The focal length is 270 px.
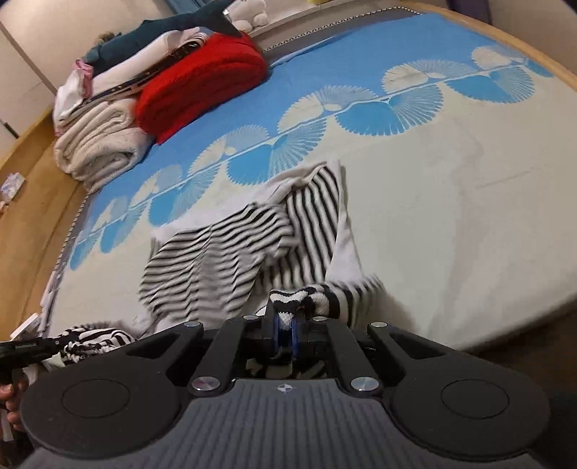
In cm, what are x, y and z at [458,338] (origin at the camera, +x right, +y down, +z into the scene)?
(19.6, 10.9, 25.0)

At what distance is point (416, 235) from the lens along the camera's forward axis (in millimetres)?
343

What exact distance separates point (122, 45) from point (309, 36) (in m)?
0.919

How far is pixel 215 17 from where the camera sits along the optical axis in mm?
796

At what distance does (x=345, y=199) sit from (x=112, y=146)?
1.115m

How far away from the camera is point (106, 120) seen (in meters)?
0.958

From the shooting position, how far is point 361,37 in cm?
81.0

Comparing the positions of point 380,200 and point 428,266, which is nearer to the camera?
point 428,266

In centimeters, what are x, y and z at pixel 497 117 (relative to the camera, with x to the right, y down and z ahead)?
(41.5, -24.9, 37.0)

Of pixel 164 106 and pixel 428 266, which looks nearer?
pixel 428 266

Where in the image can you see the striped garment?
(224, 253)

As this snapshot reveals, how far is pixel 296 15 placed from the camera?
1.028 meters

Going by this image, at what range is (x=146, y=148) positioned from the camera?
3.489 feet

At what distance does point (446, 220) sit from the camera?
33.0 centimetres

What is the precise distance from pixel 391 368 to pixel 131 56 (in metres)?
1.414

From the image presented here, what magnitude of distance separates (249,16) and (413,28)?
2.883 feet

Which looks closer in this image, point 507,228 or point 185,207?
point 507,228

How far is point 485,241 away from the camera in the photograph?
28.7 centimetres
